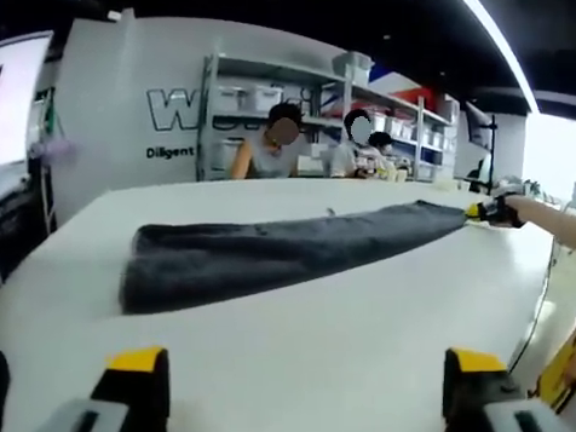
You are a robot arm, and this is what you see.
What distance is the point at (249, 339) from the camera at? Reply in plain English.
In this image, the depth of the point at (249, 339) is roughly 7.0 inches.
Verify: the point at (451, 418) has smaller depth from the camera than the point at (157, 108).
Yes
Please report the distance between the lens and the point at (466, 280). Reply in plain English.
From where the picture was taken, the point at (466, 280) is about 10.4 inches away.
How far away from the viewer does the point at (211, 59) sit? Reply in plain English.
Measured from the camera, the point at (211, 59) is 100.1 inches away.
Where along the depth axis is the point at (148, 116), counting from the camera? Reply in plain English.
The depth of the point at (148, 116) is 96.5 inches.
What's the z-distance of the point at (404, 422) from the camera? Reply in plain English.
The distance from the camera to the point at (404, 422) is 3.8 inches.
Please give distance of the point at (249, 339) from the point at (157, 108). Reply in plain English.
Measured point to point, the point at (249, 339) and the point at (157, 108) are 120.3 inches apart.
